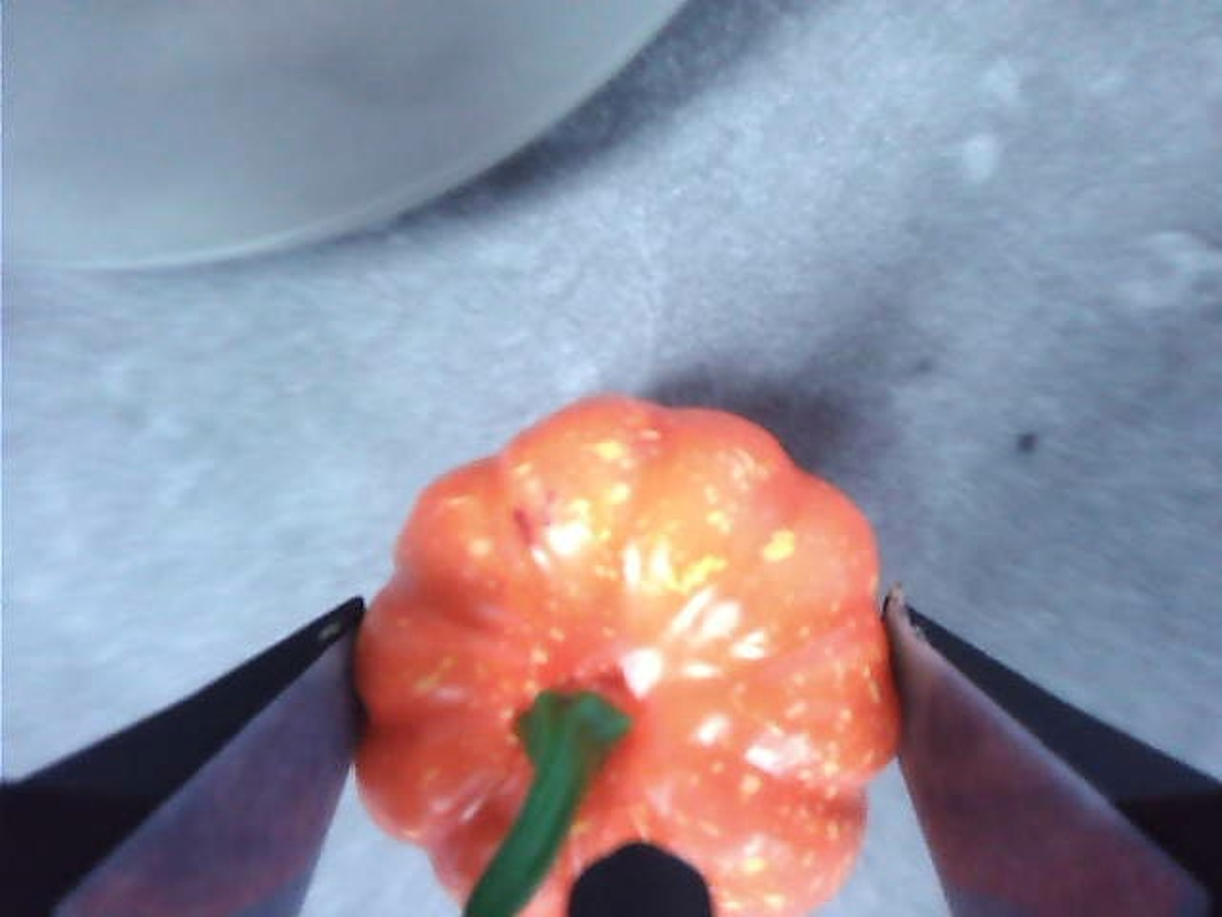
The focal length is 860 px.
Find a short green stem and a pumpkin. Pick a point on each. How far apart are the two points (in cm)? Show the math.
Short green stem: pixel (543, 791), depth ≈ 9.0 cm
Pumpkin: pixel (629, 629), depth ≈ 10.5 cm
Difference across the image ≈ 1.7 cm
Depth difference = 10.5 − 9.0 = 1.5 cm
Straight-line distance = √(difference across the image² + depth difference²) = √(1.7² + 1.5²) = 2.3 cm
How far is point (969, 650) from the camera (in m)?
0.12
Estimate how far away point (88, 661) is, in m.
0.18
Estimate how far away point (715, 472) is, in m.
0.11
